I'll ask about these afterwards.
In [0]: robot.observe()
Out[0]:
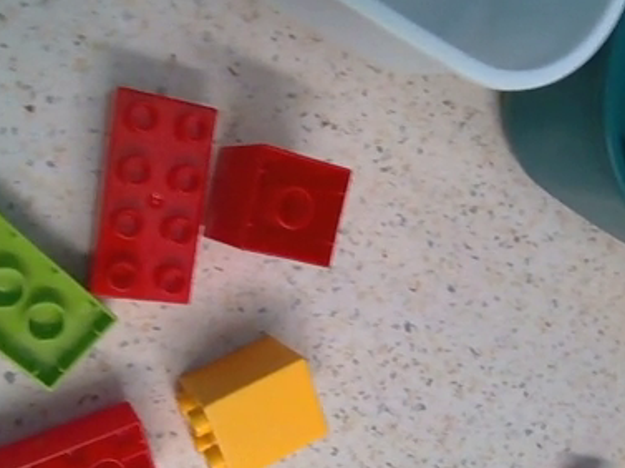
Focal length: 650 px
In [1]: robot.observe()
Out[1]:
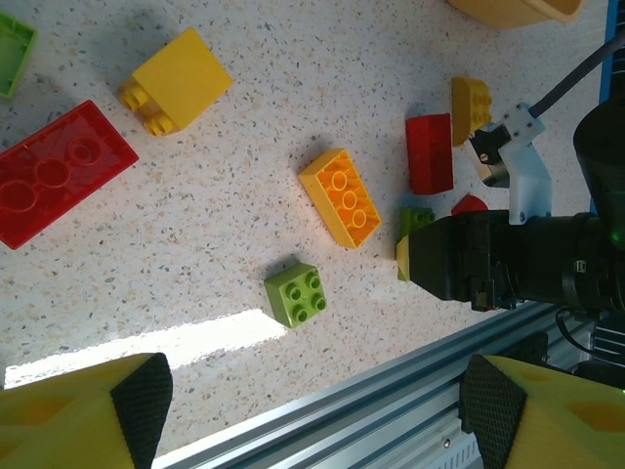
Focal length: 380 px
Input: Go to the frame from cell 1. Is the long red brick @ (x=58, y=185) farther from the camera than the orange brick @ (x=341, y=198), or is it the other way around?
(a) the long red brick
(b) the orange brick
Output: b
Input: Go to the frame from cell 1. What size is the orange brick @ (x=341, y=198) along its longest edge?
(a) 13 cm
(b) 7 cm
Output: b
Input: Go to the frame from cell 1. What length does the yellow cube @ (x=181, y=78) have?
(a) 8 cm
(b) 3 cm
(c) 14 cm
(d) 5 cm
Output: d
